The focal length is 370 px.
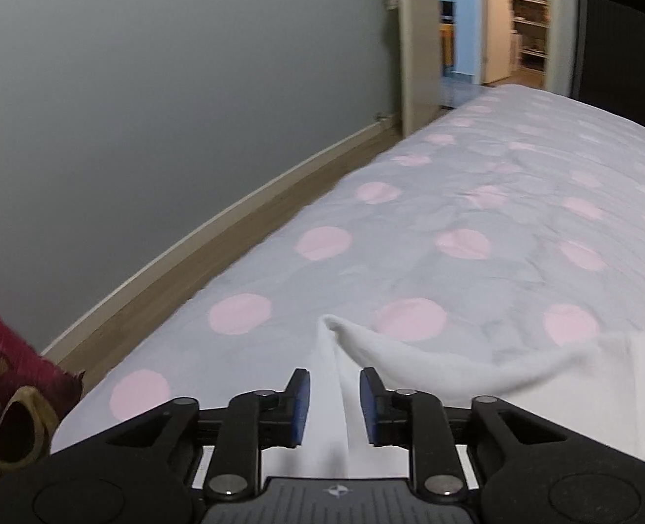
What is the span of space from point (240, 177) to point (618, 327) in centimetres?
129.8

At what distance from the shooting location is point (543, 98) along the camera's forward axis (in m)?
1.009

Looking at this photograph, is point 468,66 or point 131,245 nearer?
point 131,245

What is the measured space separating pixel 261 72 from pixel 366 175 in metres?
0.901

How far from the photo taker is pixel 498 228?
1.488ft

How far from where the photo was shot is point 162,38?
88.3cm

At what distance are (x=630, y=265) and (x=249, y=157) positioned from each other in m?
1.271

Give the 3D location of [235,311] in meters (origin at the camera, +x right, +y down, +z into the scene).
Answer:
(-0.095, 0.053, 0.384)

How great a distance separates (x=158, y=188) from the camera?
1104mm

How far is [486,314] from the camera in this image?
13.51 inches

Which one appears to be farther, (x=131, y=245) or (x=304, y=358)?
(x=131, y=245)

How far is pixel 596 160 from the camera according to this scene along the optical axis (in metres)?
0.622

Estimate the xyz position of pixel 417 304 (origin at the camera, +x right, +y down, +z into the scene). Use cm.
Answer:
(9.8, 4.3, 36.6)

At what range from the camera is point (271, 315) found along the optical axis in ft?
1.230

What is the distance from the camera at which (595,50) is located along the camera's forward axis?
4.572 ft

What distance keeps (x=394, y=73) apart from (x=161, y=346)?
1933 mm

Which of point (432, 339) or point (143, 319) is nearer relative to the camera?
point (432, 339)
